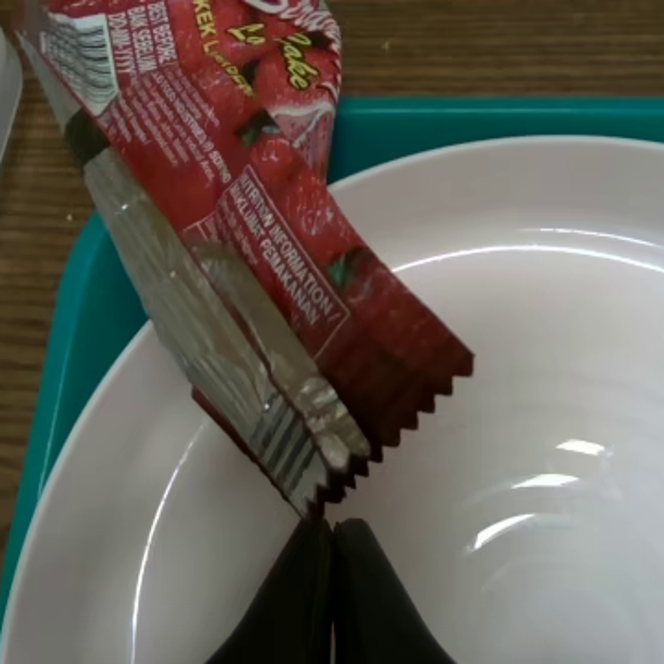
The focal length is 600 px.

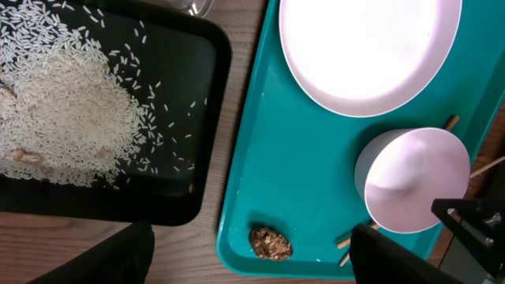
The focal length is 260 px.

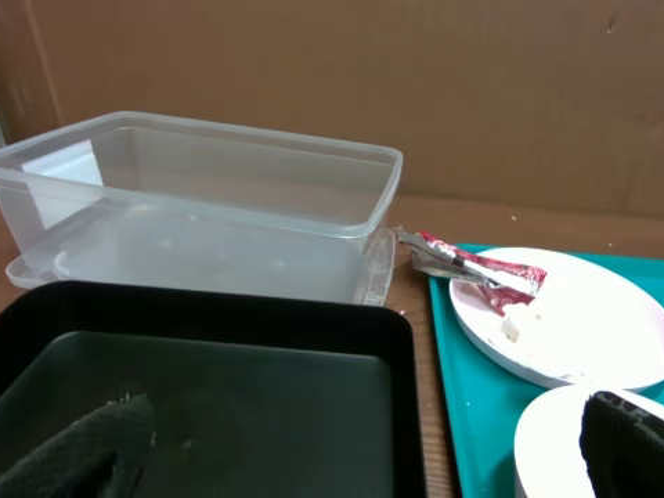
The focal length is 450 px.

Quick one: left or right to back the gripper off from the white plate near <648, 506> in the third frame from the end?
left
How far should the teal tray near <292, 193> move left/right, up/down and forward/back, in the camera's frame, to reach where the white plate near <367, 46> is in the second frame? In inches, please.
right: 2.8, up: 6.2 and back: 1.6
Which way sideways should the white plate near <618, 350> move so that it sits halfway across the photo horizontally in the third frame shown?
left
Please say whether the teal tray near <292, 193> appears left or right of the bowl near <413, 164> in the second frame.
left
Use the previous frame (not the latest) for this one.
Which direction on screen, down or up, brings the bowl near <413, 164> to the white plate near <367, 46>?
up
